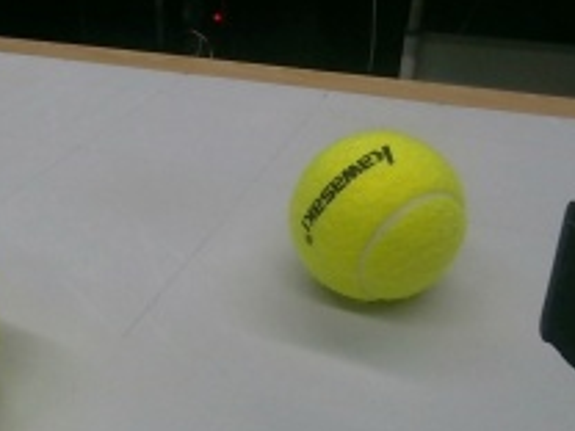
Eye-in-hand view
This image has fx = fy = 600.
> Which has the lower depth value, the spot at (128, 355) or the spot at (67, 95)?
the spot at (128, 355)
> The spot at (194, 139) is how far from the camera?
0.379 m
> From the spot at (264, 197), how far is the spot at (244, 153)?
0.054 m
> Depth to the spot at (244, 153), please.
0.366 m
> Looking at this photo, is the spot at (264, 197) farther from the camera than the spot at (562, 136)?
no
